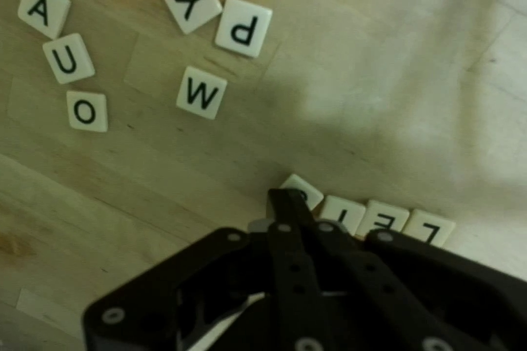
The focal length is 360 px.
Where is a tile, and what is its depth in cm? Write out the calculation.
Pixel: (202, 87)
Opposite edges: (181, 85), (221, 101)
Apparent size = √((221 - 181)² + (101 - 85)²) = 43 px
Physical size ≈ 1.9 cm
Depth = focal length × physical size / apparent size = 360 × 1.9 / 43 = 15.9 cm
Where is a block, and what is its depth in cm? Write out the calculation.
Pixel: (246, 17)
Opposite edges: (220, 20), (266, 34)
Apparent size = √((266 - 220)² + (34 - 20)²) = 48 px
Physical size ≈ 1.9 cm
Depth = focal length × physical size / apparent size = 360 × 1.9 / 48 = 14.2 cm
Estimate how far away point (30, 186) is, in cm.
20.2
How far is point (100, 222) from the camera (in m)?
0.204
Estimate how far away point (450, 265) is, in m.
0.104
